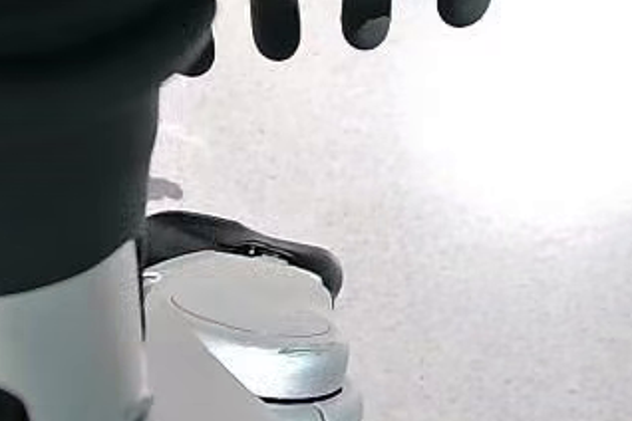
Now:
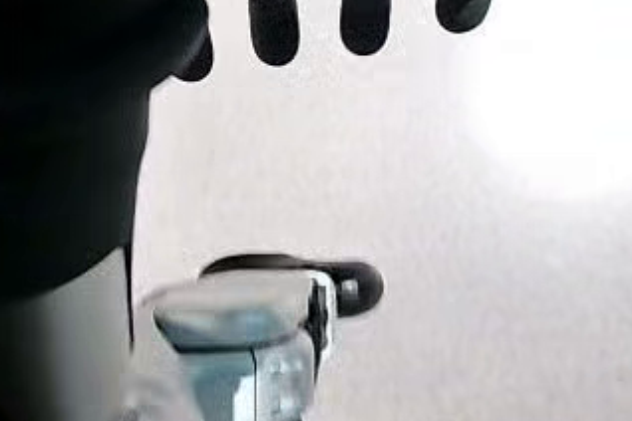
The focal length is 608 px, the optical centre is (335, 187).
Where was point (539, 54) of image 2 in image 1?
[596, 80]
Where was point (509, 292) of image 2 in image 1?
[493, 323]
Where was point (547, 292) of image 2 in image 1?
[532, 333]
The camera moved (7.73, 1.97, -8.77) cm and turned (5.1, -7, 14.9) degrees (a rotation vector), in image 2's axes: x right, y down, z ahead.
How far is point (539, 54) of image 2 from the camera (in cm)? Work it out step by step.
Match in image 1: (596, 80)
Lens distortion: small
Without the rotation = (596, 80) rotated by (-5.1, 7, -14.9) degrees = (651, 54)
Shift in x = 651 - 539 = 112 px
Pixels from centre = 651 - 335 = 316 px
Depth = (focal length × move right - pixels from centre × move ahead) / shift = (608 × 7.73 - 316 × (-8.77)) / 112 = (4699.84 - (-2771.32)) / 112 = 7471.16 / 112 = 66.7 cm
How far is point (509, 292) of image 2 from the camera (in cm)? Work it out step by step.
Match in image 1: (493, 323)
Lens distortion: small
Without the rotation = (493, 323) rotated by (-5.1, 7, -14.9) degrees = (619, 329)
Shift in x = 619 - 509 = 110 px
Pixels from centre = 619 - 335 = 284 px
Depth = (focal length × move right - pixels from centre × move ahead) / shift = (608 × 7.73 - 284 × (-8.77)) / 110 = (4699.84 - (-2490.68)) / 110 = 7190.52 / 110 = 65.4 cm
